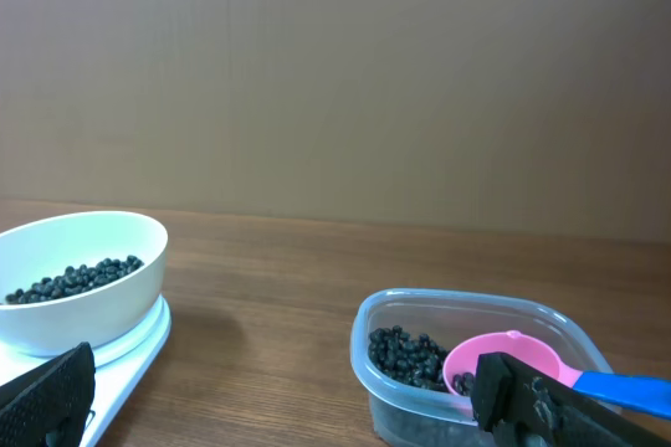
[INFO] lateral move to align with the bowl at (27, 253): Left: 254 mm
[INFO] the pink scoop at (513, 343) sideways correction: Right: 158 mm
[INFO] fingertips to the pink scoop at (513, 343) along approach axis: 152 mm
